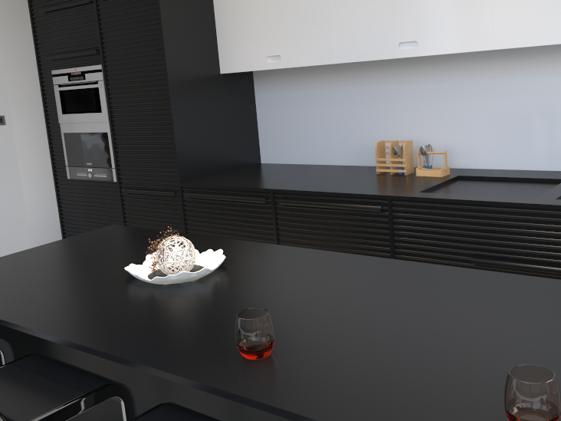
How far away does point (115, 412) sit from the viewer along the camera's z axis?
2362 mm

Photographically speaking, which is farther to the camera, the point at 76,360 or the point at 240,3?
the point at 240,3

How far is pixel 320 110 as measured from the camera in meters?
4.52

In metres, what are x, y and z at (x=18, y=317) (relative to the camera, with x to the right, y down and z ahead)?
(-0.80, 0.32, 2.06)

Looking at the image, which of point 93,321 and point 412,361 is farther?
point 93,321

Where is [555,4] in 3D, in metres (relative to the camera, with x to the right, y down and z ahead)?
(1.28, -0.96, 3.17)

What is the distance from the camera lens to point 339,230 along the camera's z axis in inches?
144

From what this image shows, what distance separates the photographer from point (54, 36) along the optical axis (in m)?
4.84

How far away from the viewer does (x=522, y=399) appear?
1.20 m

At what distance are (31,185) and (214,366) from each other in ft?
12.8

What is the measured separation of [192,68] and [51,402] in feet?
9.72

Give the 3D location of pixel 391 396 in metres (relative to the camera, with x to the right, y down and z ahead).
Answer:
(0.22, 0.38, 1.40)

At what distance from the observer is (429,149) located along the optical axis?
12.8 ft

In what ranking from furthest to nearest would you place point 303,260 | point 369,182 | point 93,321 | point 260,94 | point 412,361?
point 260,94 → point 369,182 → point 303,260 → point 93,321 → point 412,361

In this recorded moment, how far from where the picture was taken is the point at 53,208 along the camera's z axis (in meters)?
5.22

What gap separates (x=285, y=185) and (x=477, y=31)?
1322 millimetres

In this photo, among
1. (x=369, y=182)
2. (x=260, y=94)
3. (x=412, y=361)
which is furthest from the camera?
(x=260, y=94)

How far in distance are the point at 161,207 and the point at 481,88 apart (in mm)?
2146

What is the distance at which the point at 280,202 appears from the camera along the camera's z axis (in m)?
3.83

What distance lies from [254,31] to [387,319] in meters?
2.90

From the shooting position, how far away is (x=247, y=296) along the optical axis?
208 cm

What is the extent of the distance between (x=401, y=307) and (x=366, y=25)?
2315 mm

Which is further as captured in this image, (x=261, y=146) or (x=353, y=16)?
(x=261, y=146)
